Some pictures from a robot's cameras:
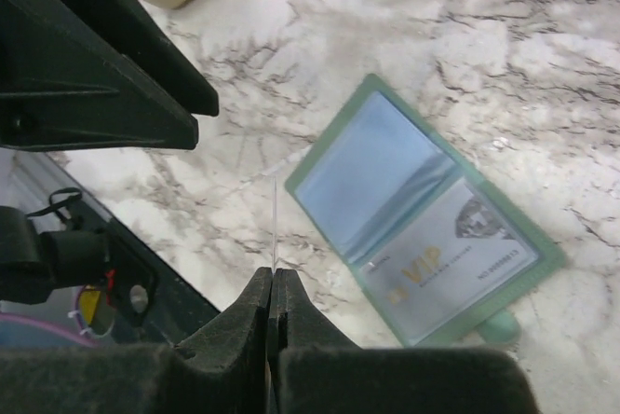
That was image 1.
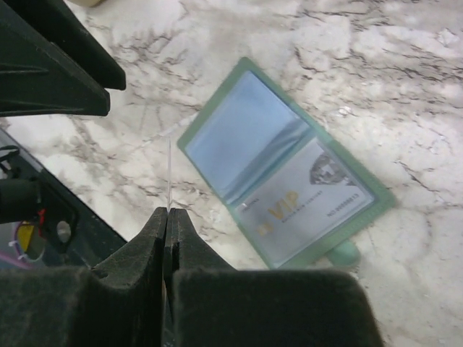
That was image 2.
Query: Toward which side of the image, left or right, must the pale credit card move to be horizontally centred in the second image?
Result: Left.
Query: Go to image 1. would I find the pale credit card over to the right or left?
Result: Right.
